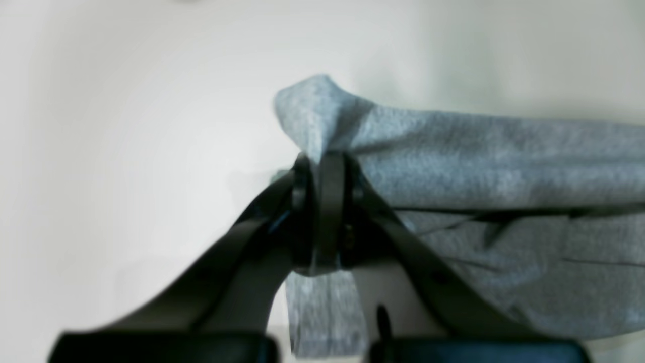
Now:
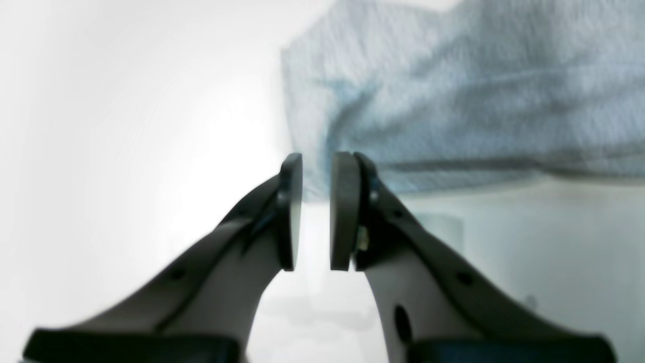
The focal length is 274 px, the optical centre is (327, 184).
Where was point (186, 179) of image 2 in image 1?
hidden
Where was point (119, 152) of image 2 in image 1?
[100, 284]
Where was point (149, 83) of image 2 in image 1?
[147, 213]
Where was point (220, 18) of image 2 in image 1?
[230, 157]
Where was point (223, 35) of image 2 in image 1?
[231, 173]
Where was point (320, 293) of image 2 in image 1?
out of view
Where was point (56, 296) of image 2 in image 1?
out of view
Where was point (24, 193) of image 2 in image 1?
out of view
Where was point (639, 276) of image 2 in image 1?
out of view
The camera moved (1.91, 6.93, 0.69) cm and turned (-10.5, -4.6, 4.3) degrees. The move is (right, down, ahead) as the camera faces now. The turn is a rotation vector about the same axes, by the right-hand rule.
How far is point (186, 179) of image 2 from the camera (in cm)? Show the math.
Match in image 1: hidden, so can't triangulate
Depth by eye ≈ 20.6 cm
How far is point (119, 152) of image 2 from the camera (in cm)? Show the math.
Match in image 1: (100, 284)
Lens distortion: small
With the camera's turn undone = (100, 284) rotated by (10.5, 4.6, -4.3) degrees = (150, 240)
Disparity in y = 240 - 152 = 88 px
Pixels from centre = 240 - 184 = 56 px
Depth = (focal length * move down - pixels from centre * move ahead) / disparity = (274 * 6.93 - 56 * 0.69) / 88 = (1898.82 - 38.64) / 88 = 1860.18 / 88 = 21.1 cm
